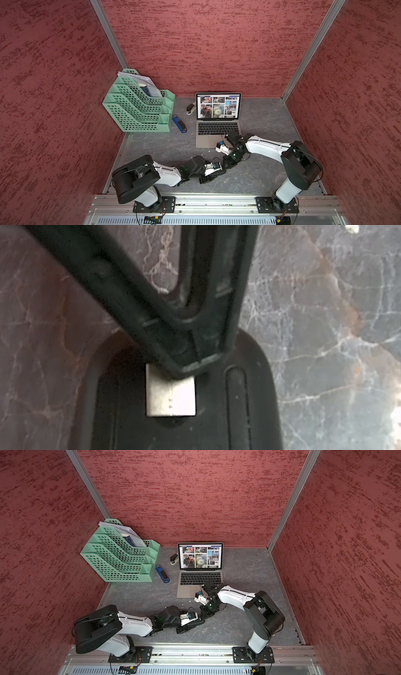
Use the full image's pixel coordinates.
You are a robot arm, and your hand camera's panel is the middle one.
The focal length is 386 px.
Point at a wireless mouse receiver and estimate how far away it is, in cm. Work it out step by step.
Location: (170, 391)
Edge pixels: (145, 390), (195, 390)
Apparent size = 195 - 145 = 50 px
Actual size ≈ 1.2 cm
Depth = focal length × actual size / apparent size = 386 × 1.2 / 50 = 9.3 cm
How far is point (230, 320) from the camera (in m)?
0.081
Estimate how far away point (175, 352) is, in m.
0.083
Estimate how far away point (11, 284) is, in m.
0.147
